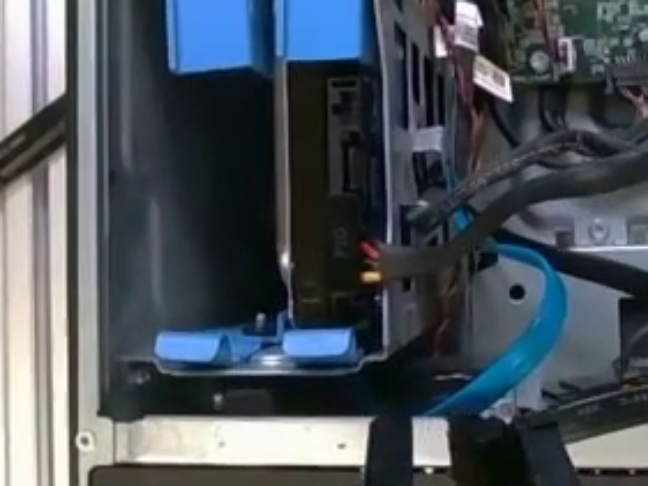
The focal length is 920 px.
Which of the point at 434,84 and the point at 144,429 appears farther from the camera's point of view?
the point at 434,84

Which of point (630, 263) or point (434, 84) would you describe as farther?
point (434, 84)

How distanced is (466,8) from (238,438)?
166mm

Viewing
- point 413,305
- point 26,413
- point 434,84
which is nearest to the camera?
point 413,305

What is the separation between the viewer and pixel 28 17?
0.42 meters

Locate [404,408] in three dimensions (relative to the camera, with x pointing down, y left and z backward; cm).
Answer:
(4.0, -2.0, -22.2)

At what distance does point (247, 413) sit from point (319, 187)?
5.7 centimetres

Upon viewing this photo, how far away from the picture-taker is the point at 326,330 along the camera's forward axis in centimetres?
21.6

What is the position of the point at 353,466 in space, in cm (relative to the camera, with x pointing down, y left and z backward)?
(4.9, -0.7, -20.5)

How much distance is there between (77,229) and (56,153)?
0.20 m

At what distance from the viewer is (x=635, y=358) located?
0.822ft

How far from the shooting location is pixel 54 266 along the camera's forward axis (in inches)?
16.17

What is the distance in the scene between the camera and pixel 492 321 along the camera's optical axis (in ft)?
0.87

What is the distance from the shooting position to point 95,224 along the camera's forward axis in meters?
0.23

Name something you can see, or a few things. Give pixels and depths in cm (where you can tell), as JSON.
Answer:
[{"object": "blue cable", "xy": [543, 312]}, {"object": "black plug", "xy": [485, 477], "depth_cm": 15.6}, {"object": "disk", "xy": [335, 173], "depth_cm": 22.6}]

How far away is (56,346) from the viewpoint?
0.41m

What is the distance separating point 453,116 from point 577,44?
0.09 m

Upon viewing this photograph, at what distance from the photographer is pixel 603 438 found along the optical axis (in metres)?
0.19
